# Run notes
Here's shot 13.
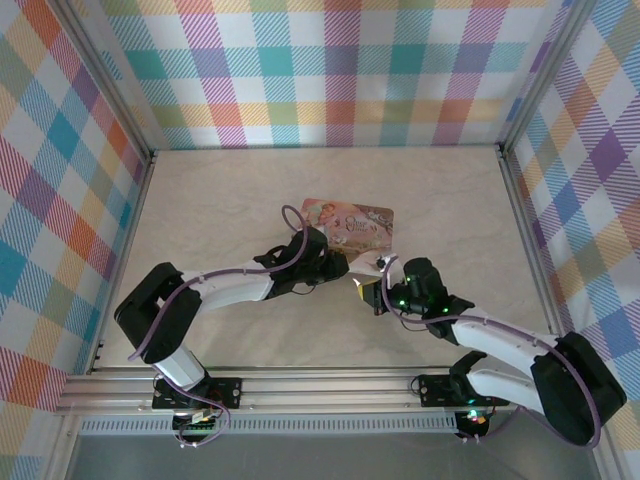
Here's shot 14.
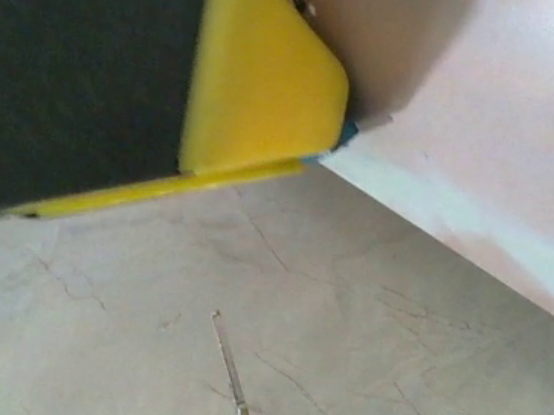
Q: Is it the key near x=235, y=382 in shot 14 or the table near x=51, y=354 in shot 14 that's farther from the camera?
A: the table
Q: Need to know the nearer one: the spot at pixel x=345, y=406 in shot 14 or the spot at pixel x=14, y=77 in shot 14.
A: the spot at pixel x=14, y=77 in shot 14
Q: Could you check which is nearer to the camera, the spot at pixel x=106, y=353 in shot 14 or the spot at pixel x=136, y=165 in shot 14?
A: the spot at pixel x=136, y=165 in shot 14
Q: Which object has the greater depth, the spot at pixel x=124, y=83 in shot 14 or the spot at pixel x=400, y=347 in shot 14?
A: the spot at pixel x=400, y=347 in shot 14
